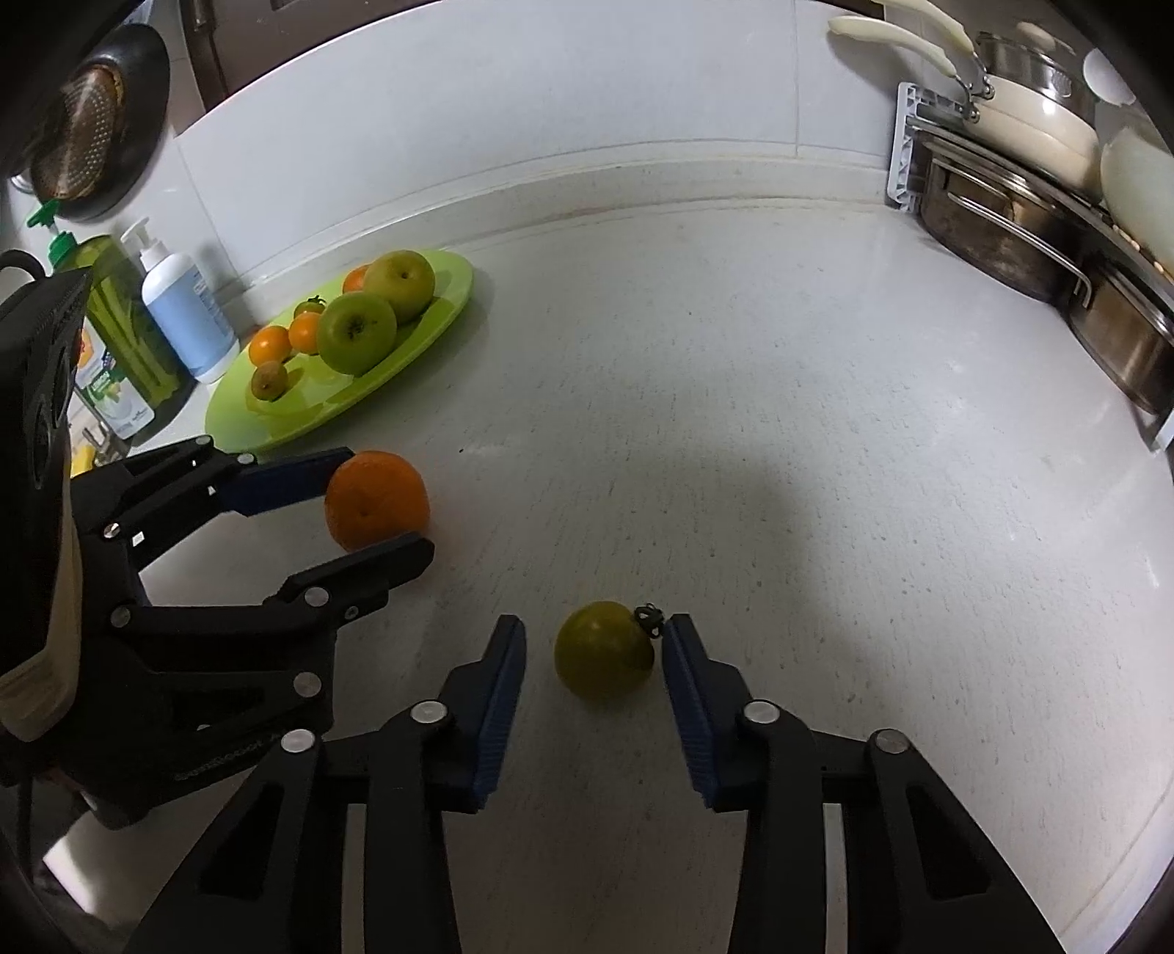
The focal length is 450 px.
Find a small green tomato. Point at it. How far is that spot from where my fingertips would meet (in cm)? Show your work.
Where the fingertips would meet: at (597, 629), depth ≈ 12.9 cm
Small green tomato: at (604, 650), depth ≈ 11.6 cm
Ahead = object depth - fingertip depth = 11.6 - 12.9 = -1.3 cm
Right of the fingertips ≈ 0.2 cm
Down from the fingertips ≈ 0.2 cm
Total distance = √(ahead² + right² + down²) = √((-1.3)² + 0.2² + 0.2²) = 1.3 cm
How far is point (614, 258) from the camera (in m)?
0.293
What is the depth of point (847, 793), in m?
0.061
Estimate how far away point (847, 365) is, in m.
0.203
